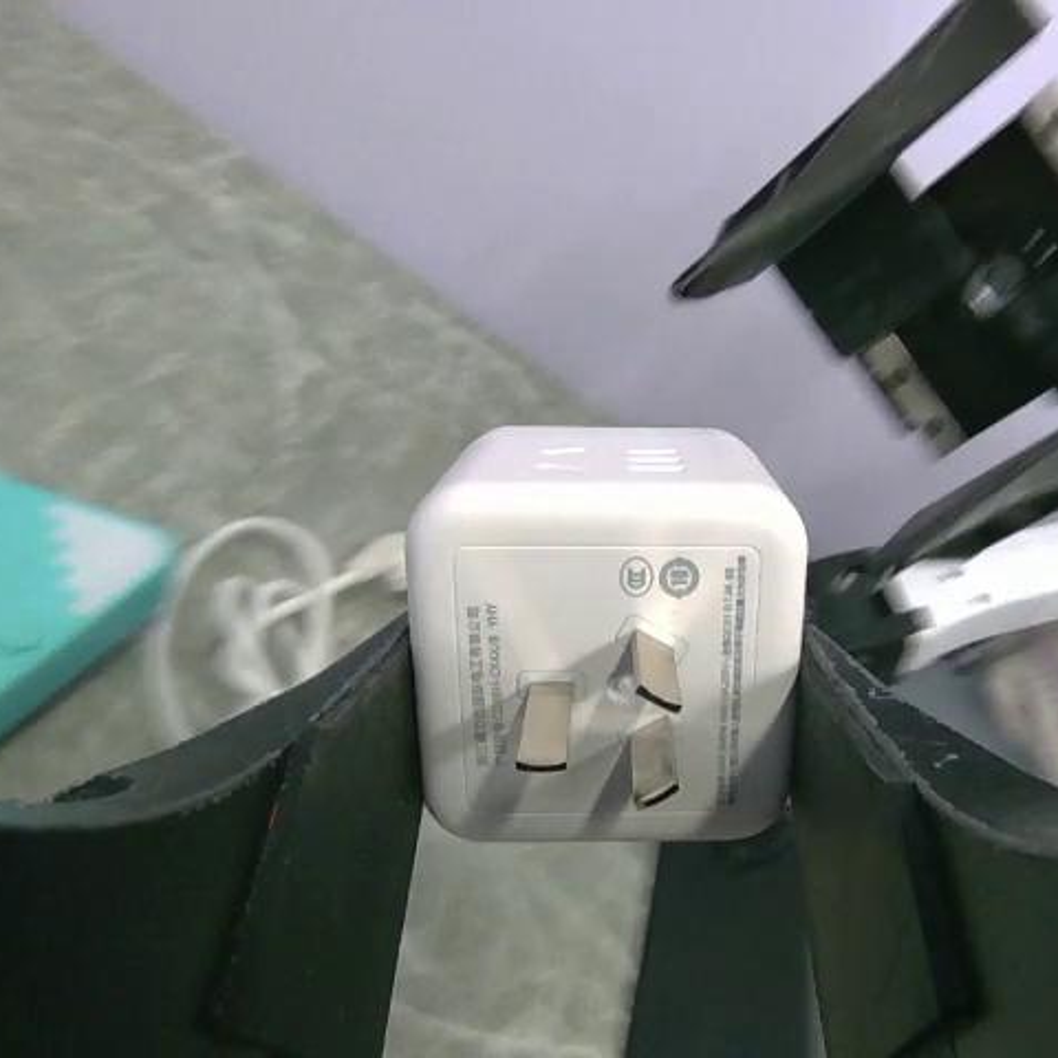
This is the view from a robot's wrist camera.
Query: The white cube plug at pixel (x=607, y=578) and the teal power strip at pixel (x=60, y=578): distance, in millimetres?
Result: 308 mm
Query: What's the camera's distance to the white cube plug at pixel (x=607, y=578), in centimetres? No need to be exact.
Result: 12 cm
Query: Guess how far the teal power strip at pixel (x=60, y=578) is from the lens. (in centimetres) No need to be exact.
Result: 33 cm
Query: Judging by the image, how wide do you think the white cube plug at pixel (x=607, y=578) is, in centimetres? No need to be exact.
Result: 5 cm
